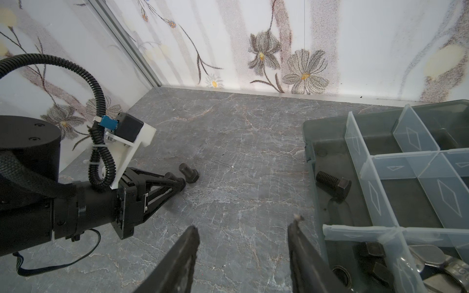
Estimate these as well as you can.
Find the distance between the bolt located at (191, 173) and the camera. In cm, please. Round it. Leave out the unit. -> 31
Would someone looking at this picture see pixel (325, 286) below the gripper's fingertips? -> yes
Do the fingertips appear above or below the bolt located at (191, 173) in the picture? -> below
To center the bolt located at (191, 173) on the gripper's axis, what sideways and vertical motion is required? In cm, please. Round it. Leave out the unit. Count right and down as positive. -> (-9, 10)
